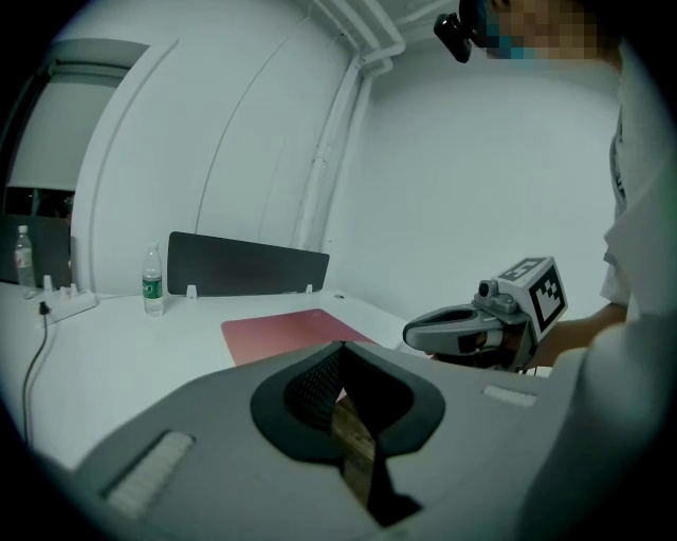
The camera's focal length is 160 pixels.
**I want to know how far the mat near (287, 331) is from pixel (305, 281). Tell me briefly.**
roughly 41.9 centimeters

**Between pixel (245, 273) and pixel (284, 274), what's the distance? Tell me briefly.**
Roughly 19.3 centimeters in a straight line.

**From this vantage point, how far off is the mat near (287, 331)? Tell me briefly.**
Approximately 50.6 centimeters.

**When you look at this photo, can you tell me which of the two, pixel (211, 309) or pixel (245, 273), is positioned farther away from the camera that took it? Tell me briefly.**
It would be pixel (245, 273).

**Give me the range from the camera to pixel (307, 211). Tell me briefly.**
83.9 centimeters or so.

